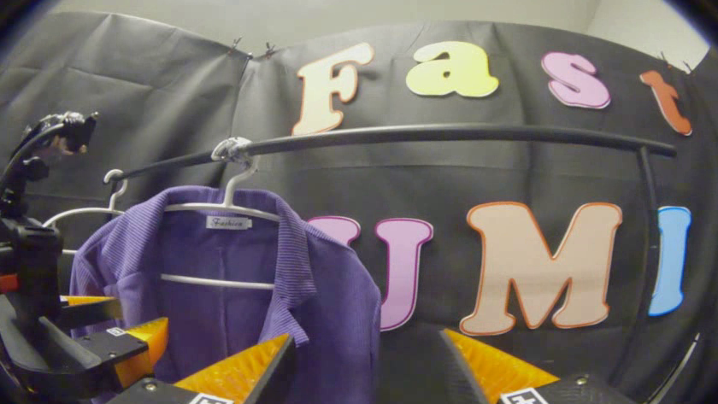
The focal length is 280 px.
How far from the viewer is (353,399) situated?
0.278 m

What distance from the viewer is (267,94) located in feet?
2.782

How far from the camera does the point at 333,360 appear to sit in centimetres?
28.7

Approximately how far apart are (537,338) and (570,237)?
241mm

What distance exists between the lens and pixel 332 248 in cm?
31.5

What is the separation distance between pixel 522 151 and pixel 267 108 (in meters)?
0.760

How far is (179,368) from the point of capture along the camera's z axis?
8.29 inches

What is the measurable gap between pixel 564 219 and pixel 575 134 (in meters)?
0.341

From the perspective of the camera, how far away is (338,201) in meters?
0.638

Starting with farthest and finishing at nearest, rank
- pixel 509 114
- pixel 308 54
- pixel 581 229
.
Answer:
pixel 308 54
pixel 509 114
pixel 581 229

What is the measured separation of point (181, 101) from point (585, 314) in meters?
1.237

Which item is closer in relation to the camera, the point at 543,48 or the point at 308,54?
the point at 543,48

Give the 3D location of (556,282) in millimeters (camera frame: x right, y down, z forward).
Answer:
(385, 168, 410)

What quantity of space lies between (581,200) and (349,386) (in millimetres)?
570

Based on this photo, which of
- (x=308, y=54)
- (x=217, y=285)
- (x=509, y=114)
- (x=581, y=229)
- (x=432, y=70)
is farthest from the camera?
(x=308, y=54)

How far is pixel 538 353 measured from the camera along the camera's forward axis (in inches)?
15.21

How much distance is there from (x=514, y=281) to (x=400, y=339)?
0.274m

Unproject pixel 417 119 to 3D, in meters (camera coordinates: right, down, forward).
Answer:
(0.138, -0.226, 0.615)

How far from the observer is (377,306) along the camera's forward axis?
315mm

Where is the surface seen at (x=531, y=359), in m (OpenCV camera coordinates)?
(0.356, 0.356, 0.388)

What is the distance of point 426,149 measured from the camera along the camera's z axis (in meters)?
0.580

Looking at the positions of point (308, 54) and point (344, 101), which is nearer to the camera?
point (344, 101)
